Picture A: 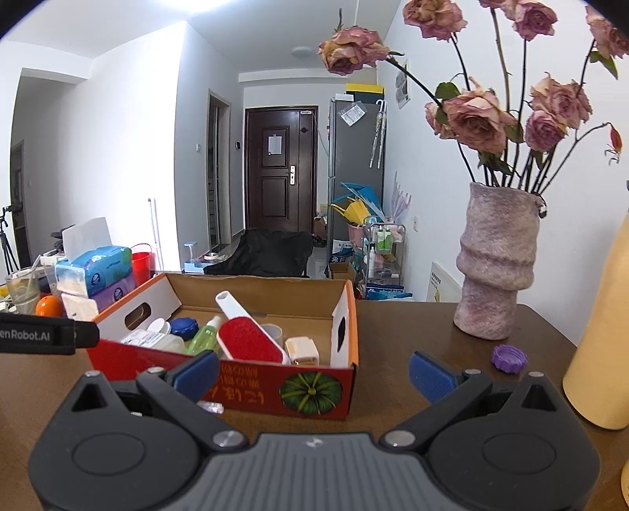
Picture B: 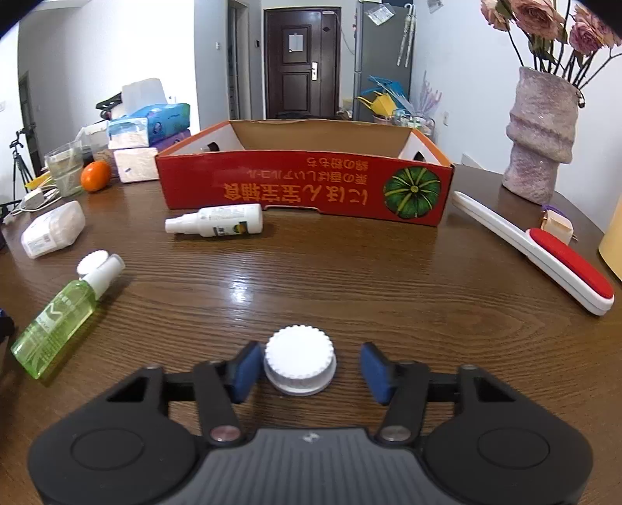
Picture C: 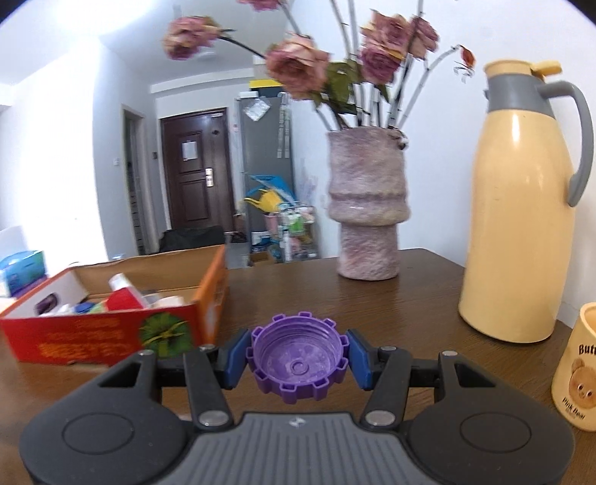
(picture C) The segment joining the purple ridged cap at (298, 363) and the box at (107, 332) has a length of 22.7 cm.
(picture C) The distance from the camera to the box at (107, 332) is 23.4 cm.
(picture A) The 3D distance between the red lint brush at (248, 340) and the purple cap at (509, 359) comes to 34.5 cm.
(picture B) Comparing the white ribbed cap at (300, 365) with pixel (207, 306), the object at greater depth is pixel (207, 306).
